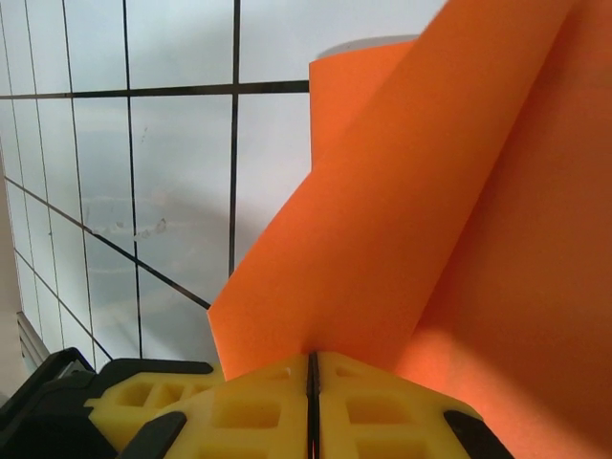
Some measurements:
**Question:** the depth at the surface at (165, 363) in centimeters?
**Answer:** 13.9cm

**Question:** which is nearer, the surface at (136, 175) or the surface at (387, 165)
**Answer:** The surface at (387, 165)

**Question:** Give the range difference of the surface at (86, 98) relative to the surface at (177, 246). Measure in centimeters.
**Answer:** 5.9cm

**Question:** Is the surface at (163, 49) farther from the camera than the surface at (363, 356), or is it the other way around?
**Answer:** The surface at (163, 49)

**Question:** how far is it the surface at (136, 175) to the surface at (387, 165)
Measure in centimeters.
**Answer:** 18.3cm

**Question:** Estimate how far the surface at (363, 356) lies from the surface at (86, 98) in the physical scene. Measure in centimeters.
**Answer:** 26.3cm

